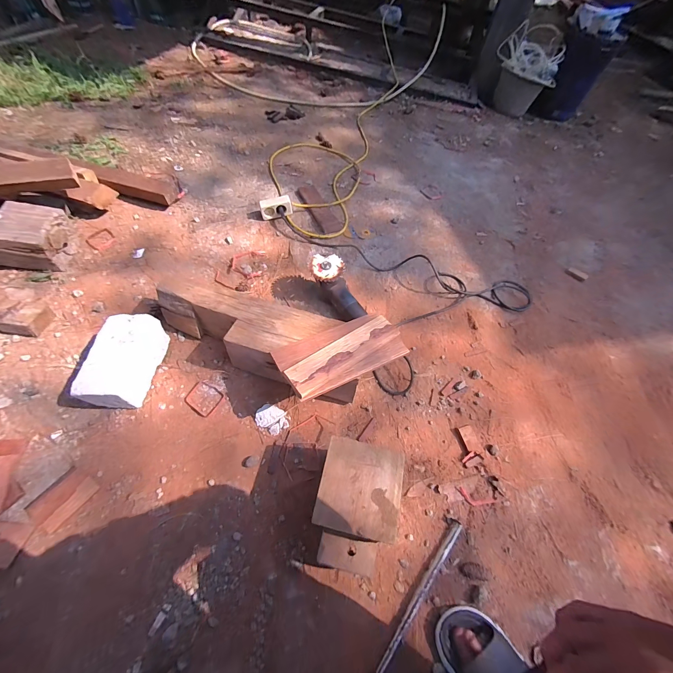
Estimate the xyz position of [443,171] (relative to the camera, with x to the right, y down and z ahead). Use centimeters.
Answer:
(48.4, -74.6, 137.6)

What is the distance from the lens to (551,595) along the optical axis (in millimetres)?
587

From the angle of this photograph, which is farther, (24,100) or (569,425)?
(24,100)

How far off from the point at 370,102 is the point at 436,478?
201.7cm

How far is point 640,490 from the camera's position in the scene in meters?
0.700

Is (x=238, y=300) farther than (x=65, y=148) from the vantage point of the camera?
No

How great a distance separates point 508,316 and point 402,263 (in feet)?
1.170

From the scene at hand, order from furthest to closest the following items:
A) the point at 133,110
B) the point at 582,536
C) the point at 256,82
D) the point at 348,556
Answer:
the point at 256,82
the point at 133,110
the point at 582,536
the point at 348,556

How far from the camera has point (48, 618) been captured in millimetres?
504

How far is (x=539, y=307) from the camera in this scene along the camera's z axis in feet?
3.118

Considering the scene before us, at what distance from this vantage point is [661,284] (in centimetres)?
109.3

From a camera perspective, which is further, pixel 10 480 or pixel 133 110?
pixel 133 110

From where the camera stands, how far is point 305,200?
1159 mm

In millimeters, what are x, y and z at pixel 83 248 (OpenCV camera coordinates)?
(-799, -278, 959)

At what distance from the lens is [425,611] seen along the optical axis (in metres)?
0.555

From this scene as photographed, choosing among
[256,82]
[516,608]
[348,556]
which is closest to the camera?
[348,556]

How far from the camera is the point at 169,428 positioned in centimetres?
67.4

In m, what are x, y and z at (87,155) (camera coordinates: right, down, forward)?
(-0.980, -0.712, 1.196)

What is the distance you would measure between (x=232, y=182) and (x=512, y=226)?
1.133 meters

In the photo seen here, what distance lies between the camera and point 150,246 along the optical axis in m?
0.983

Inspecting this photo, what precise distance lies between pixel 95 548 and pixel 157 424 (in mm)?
231

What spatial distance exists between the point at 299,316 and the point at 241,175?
877mm

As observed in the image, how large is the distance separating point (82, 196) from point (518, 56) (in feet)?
7.656
